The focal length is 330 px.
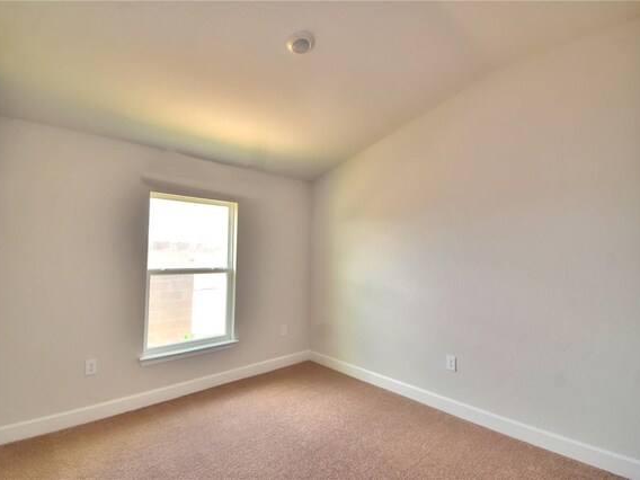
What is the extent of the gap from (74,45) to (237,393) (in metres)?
2.81

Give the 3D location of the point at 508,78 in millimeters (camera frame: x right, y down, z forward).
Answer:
(1417, -1212, 2423)

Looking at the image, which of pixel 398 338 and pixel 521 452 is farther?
pixel 398 338

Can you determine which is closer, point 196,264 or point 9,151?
point 9,151

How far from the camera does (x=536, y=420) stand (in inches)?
86.4

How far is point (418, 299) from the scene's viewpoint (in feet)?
9.55

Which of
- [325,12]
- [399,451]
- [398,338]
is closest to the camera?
[325,12]

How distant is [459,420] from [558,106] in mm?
2399

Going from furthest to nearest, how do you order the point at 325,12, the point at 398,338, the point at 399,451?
1. the point at 398,338
2. the point at 399,451
3. the point at 325,12

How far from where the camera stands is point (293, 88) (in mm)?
2383

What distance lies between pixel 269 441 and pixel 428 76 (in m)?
2.86

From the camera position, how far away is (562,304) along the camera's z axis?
2.12m

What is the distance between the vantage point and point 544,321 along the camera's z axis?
219 centimetres

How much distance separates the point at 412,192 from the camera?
9.90ft

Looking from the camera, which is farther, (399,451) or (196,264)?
(196,264)

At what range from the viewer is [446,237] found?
275cm

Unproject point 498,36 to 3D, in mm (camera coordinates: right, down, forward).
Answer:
(1172, -1332, 2119)

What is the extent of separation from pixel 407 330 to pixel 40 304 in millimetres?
2868

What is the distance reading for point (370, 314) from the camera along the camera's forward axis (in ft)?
10.9

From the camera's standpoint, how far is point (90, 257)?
2.59 m

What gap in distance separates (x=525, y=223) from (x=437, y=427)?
1.64 m

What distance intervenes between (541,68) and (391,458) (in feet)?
9.27

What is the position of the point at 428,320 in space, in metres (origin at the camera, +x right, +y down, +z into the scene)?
(0.95, 0.70, 2.83)
